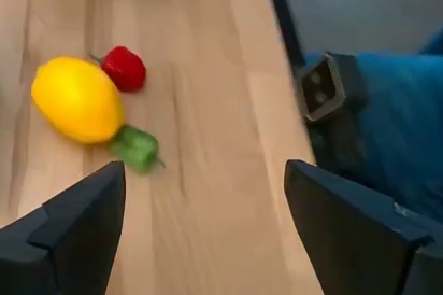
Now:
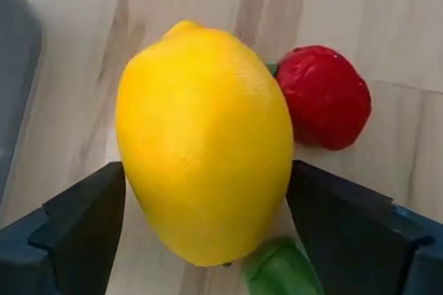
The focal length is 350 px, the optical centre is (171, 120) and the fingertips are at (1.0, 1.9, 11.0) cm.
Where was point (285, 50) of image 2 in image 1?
[106, 52]
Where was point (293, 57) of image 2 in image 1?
[110, 54]
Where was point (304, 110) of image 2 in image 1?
[118, 76]
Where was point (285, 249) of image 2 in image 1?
[127, 127]
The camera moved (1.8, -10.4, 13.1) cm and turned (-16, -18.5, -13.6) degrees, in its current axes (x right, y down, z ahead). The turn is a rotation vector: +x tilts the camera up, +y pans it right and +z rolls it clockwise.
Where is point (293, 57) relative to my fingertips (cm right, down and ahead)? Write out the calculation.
Match in image 1: (110, 54)
Lens distortion: small
Corrected for the turn = (110, 54) rotated by (16, 18.5, 13.6) degrees = (255, -56)
Parallax in y = -56 − 57 = -113 px
Pixels from centre = -56 − 120 = -176 px
Depth = (focal length × move down − pixels from centre × move ahead) / parallax = (350 × (-10.4) − (-176) × 13.1) / (-113) = (-3640 − (-2305.6)) / (-113) = -1334.4 / (-113) = 11.8 cm
Right of the camera = (x − centre x) × depth / focal length = (293 − 171) × 11.8 / 350 = 4.1 cm
Down from the camera = (y − centre y) × depth / focal length = (57 − 120) × 11.8 / 350 = -2.1 cm
From the fingertips = (right, down, depth) − fingertips = (4.1, -2.1, 11.8) − (1.0, 1.9, 11.0) = (3.1, -4.0, 0.8) cm
Between the fingers? no
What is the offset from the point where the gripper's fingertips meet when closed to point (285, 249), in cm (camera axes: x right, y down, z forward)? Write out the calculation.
Match in image 1: (127, 127)
Lens distortion: small
Corrected for the turn = (127, 127) rotated by (16, 18.5, 13.6) degrees = (253, 29)
Parallax in y = 29 − 249 = -220 px
Pixels from centre = 29 − 120 = -91 px
Depth = (focal length × move down − pixels from centre × move ahead) / parallax = (350 × (-10.4) − (-91) × 13.1) / (-220) = (-3640 − (-1192.1)) / (-220) = -2447.9 / (-220) = 11.1 cm
Right of the camera = (x − centre x) × depth / focal length = (285 − 171) × 11.1 / 350 = 3.6 cm
Down from the camera = (y − centre y) × depth / focal length = (249 − 120) × 11.1 / 350 = 4.1 cm
From the fingertips = (right, down, depth) − fingertips = (3.6, 4.1, 11.1) − (1.0, 1.9, 11.0) = (2.6, 2.2, 0.1) cm
Between the fingers? no
